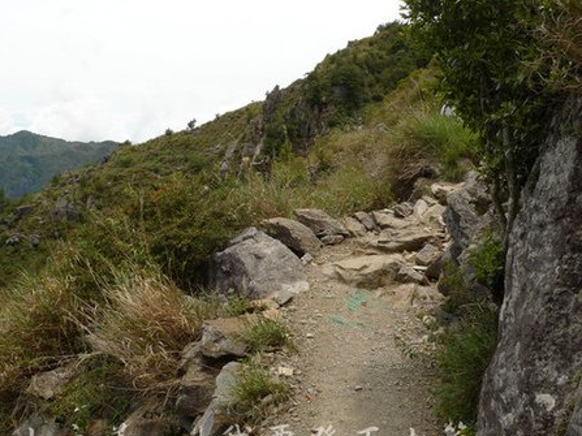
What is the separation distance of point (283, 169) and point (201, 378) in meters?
6.76

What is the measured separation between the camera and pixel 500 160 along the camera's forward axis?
4364mm

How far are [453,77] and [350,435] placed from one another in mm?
2744

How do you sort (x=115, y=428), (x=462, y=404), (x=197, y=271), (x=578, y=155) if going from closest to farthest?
(x=578, y=155), (x=462, y=404), (x=115, y=428), (x=197, y=271)

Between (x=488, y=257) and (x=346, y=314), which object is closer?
(x=488, y=257)

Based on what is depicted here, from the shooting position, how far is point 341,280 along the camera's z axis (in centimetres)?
693

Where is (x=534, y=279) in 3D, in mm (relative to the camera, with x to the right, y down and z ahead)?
(1434, 362, 3564)

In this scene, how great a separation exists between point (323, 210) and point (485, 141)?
4601 mm

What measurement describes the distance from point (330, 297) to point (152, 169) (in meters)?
59.4

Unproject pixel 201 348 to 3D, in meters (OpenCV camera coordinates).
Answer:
(-0.81, 1.17, 5.21)

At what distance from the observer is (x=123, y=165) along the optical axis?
72708 millimetres

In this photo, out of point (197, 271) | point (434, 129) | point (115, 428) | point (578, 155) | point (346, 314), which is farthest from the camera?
point (434, 129)

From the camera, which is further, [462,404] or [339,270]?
[339,270]

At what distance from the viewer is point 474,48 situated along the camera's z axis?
408 centimetres

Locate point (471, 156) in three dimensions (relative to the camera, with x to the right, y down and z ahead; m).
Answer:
(2.83, -0.96, 9.42)

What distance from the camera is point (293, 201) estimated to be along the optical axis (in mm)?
8907

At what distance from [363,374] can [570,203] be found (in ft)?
7.77

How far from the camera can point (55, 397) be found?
19.4 ft

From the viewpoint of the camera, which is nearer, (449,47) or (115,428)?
(449,47)

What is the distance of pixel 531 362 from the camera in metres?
3.38

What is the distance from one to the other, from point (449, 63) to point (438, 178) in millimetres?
5292

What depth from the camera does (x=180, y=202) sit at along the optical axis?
755 cm

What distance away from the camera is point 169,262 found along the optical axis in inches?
269
